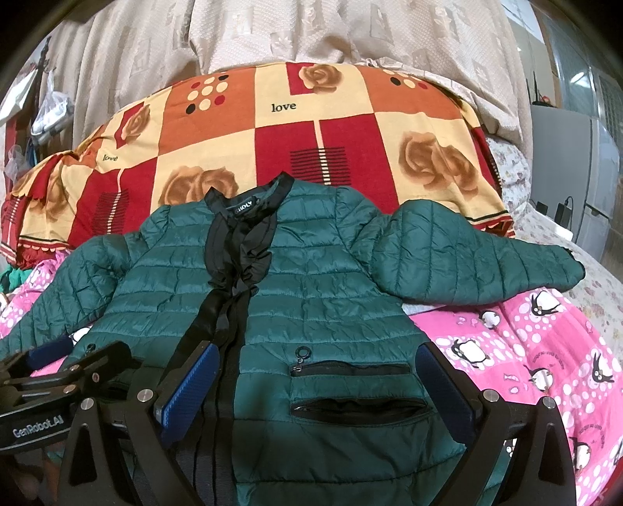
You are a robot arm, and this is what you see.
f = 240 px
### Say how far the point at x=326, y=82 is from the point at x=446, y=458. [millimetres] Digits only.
676

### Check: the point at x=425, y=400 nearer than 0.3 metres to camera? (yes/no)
Yes.

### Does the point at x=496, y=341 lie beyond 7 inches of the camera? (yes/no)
Yes.

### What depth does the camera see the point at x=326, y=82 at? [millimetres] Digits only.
435

